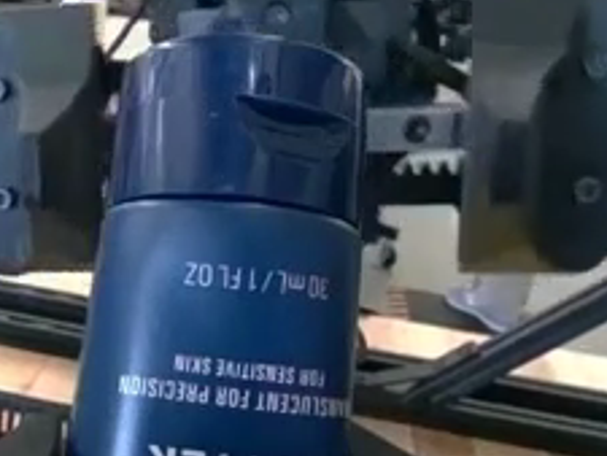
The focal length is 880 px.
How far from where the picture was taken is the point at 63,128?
18.3 centimetres

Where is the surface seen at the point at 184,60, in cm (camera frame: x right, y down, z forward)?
(-1.3, -1.8, 9.8)

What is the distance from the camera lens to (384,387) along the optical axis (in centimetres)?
65.8

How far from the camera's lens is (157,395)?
0.288 ft

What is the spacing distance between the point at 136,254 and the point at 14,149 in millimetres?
107

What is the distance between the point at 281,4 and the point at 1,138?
78 millimetres

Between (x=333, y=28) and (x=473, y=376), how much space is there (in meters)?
0.465

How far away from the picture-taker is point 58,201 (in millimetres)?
189

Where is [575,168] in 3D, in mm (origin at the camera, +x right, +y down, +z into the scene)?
(51, -11, 187)

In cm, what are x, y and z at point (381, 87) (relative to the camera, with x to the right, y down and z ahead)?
(1.7, -3.3, 22.4)

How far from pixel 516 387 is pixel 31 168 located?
22.68 inches

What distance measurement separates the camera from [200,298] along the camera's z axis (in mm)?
90

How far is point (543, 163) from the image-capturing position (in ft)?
0.603

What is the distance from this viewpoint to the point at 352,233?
0.101 m

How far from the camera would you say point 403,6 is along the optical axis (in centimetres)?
22.8

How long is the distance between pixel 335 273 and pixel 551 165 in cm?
9.9

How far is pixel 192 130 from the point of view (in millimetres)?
95
